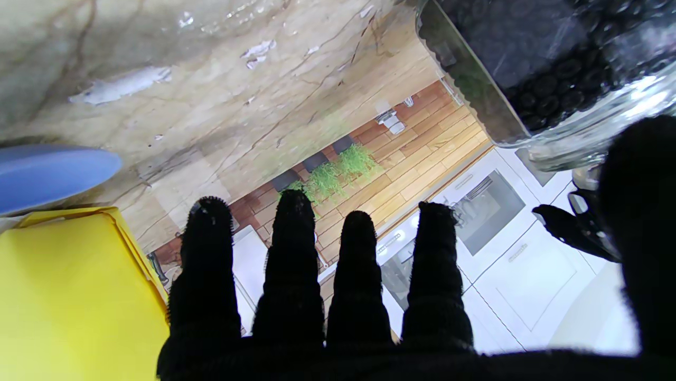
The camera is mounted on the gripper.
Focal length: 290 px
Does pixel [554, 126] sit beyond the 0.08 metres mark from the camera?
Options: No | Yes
Yes
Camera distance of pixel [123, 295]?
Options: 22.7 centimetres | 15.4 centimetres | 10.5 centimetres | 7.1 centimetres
15.4 centimetres
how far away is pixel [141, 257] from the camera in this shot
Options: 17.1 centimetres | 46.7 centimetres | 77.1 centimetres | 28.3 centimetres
17.1 centimetres
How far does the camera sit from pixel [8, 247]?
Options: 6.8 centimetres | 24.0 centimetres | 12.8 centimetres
12.8 centimetres
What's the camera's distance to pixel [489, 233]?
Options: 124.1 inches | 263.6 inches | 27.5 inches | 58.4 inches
27.5 inches
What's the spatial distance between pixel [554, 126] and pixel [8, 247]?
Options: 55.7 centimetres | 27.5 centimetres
27.5 centimetres
